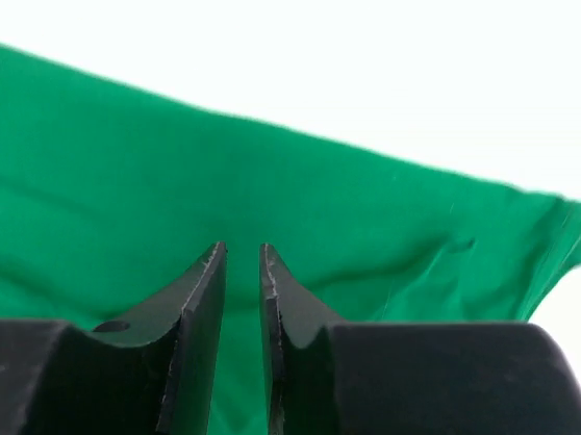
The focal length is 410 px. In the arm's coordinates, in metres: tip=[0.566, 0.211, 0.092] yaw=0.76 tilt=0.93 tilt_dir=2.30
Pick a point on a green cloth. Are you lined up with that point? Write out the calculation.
Green cloth: at (76, 186)
Going straight down, the gripper lands at: (241, 246)
Offset right in the image ~ -0.085 m
Offset up in the image ~ 0.030 m
Image right, in the arm's axes = (cos(yaw), sin(yaw)) = (cos(0.76), sin(0.76)) = (0.725, 0.689)
Image up, in the arm's axes = (-sin(yaw), cos(yaw)) = (-0.689, 0.725)
Move = offset right * image right + offset up * image up = -0.085 * (0.725, 0.689) + 0.030 * (-0.689, 0.725) = (-0.082, -0.037) m
Target = tip + move = (0.566, 0.211) + (-0.082, -0.037) = (0.484, 0.174) m
Distance to move = sqrt((-0.082)**2 + (-0.037)**2) = 0.090 m
Lined up (within 0.02 m)? 0.090 >= 0.02, so no
